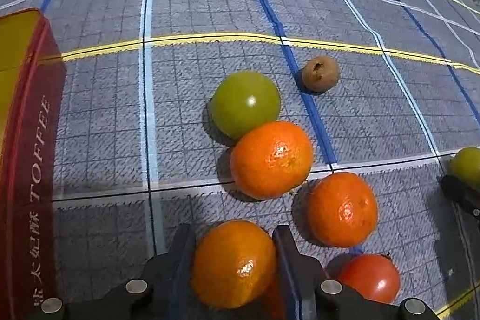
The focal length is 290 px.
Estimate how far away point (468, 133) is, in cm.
20.2
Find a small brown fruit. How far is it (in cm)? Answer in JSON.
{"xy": [320, 74], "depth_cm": 17.0}
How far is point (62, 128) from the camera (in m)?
0.151
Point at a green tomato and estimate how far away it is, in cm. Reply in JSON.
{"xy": [245, 104], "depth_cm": 13.5}
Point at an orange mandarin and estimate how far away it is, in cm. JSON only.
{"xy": [234, 264], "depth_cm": 10.2}
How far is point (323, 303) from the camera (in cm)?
7.2
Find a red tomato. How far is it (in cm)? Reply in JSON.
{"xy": [371, 278], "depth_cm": 10.8}
